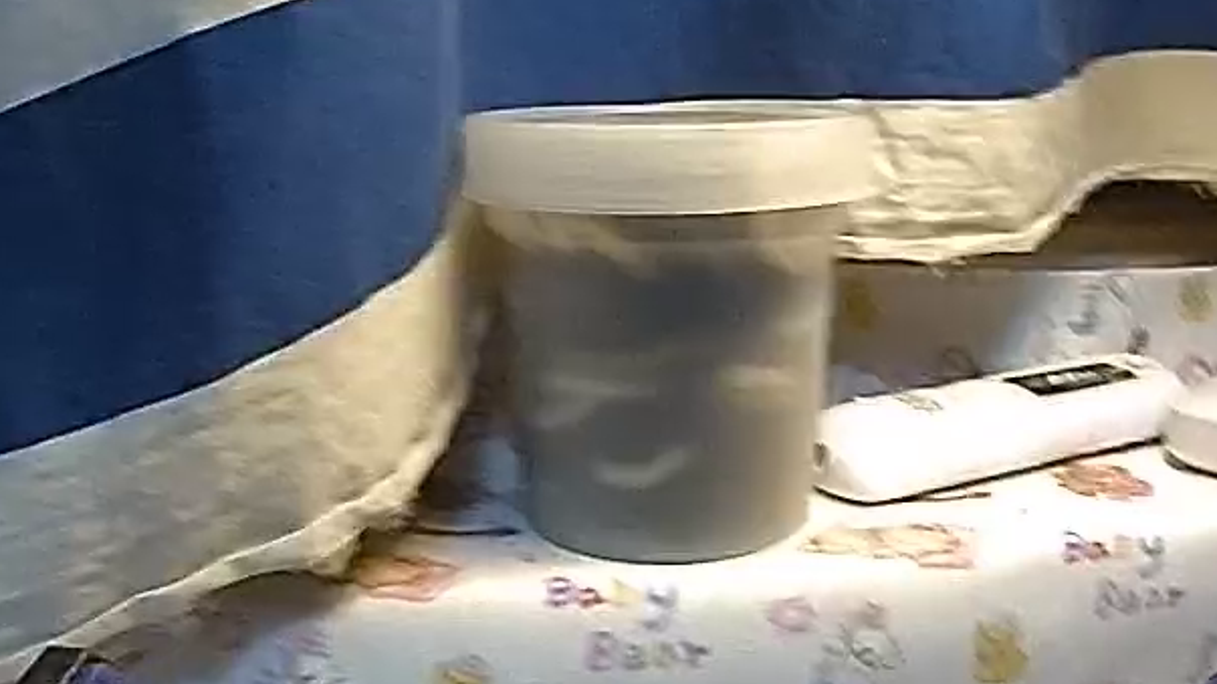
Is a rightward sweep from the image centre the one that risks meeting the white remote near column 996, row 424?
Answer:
yes
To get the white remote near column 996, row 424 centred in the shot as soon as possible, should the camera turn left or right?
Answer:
right
